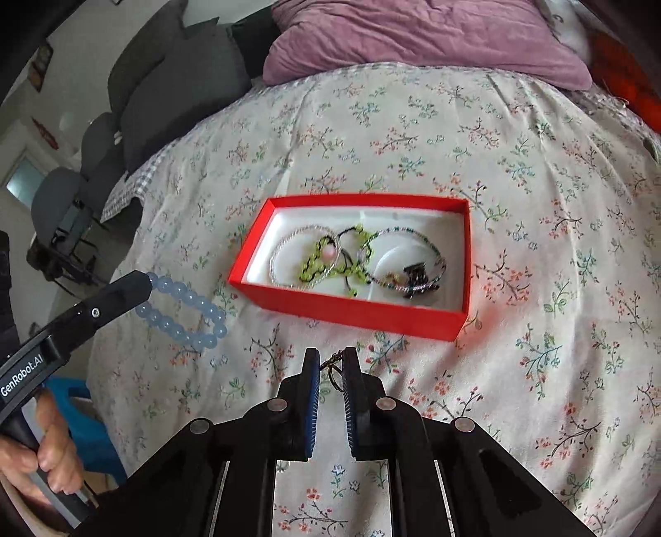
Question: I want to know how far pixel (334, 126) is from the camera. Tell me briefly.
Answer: Depth: 0.304 m.

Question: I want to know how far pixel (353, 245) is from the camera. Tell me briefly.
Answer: Depth: 0.197 m.

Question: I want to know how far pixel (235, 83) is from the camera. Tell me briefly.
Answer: Depth: 0.548 m.

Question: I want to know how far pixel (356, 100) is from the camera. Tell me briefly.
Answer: Depth: 0.300 m.

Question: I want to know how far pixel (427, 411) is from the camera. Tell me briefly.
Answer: Depth: 0.157 m.

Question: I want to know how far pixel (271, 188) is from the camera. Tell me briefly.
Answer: Depth: 0.304 m.

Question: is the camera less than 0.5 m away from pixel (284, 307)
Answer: yes

